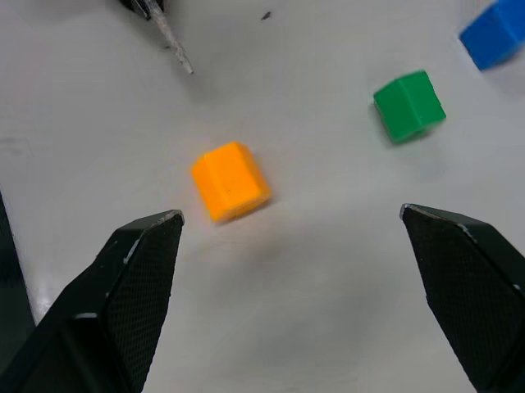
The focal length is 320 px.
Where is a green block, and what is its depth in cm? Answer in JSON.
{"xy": [407, 102], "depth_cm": 16.5}
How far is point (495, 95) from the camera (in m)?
0.206
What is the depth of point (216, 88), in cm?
18.0
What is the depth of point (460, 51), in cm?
21.2
